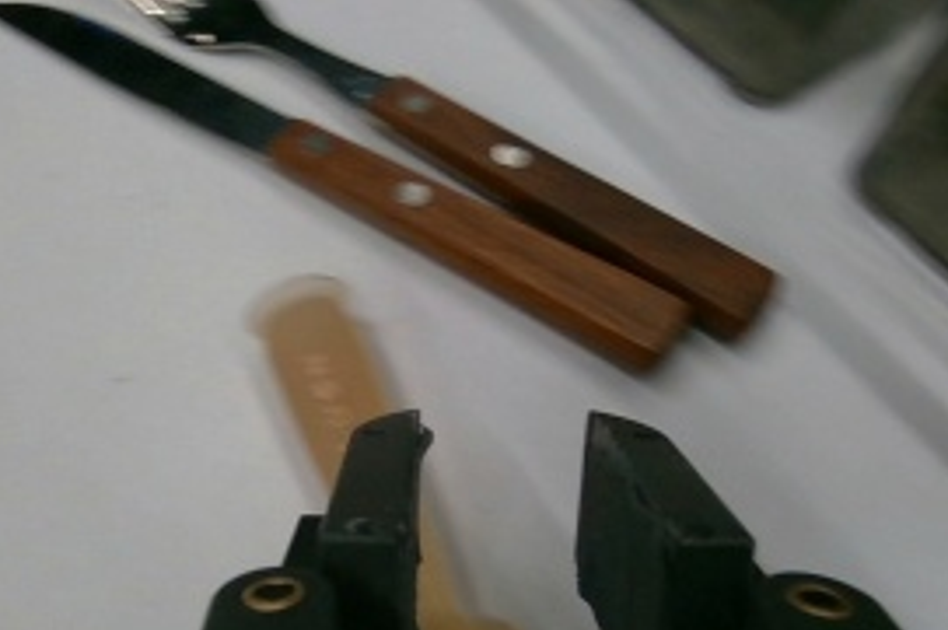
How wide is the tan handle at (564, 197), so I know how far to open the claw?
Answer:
About 0.014 m.
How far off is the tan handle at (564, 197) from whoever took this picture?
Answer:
Around 0.156 m.
